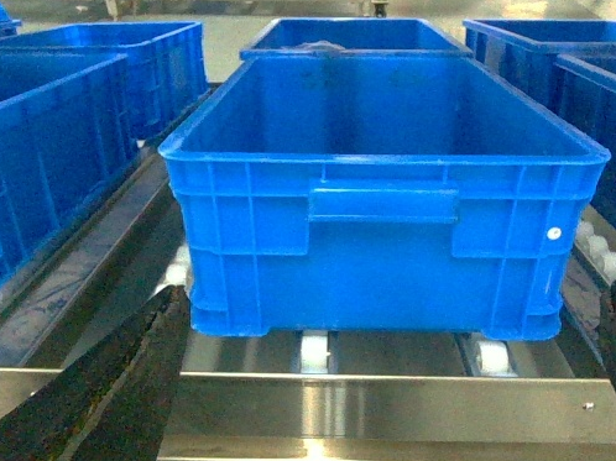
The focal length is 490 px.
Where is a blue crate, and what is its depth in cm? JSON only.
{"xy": [359, 193], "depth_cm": 33.0}
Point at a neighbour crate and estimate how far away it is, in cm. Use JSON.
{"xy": [26, 135], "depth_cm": 50.2}
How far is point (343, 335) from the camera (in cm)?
42.6
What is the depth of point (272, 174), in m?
0.338
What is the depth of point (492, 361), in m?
0.391
